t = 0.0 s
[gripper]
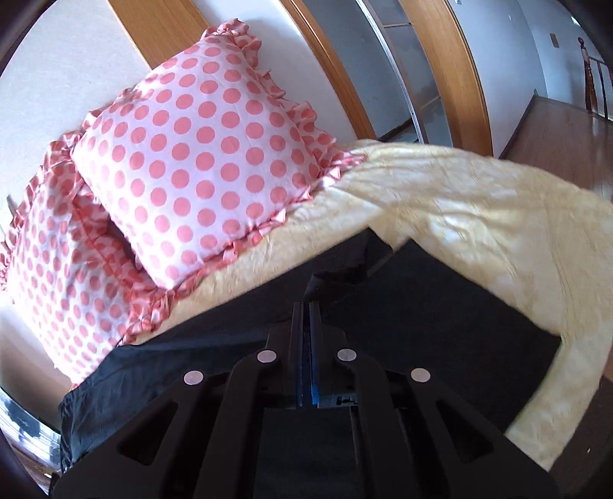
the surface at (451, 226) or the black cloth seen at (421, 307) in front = black cloth seen at (421, 307)
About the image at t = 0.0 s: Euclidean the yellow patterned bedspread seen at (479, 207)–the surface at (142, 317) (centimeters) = 53
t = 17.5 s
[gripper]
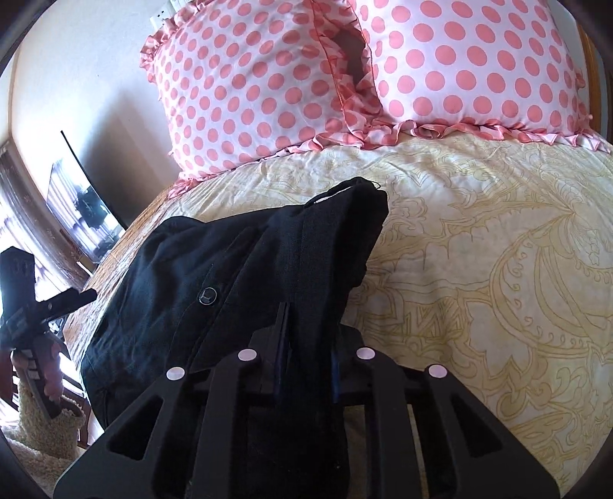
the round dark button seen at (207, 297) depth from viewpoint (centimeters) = 15
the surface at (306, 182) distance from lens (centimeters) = 29
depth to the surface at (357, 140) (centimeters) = 30
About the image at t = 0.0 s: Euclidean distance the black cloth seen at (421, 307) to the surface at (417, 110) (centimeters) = 131
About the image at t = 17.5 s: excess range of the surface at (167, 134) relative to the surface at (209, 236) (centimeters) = 37
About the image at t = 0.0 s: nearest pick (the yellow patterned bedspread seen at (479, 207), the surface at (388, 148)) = yellow patterned bedspread seen at (479, 207)
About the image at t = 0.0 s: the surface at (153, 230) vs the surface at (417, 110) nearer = surface at (153, 230)
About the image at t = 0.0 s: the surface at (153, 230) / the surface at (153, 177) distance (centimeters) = 9
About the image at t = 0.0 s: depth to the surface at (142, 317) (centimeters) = 34
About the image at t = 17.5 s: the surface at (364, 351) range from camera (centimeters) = 8
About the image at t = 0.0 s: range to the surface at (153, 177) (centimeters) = 29
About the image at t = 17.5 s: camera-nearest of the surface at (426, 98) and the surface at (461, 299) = surface at (461, 299)
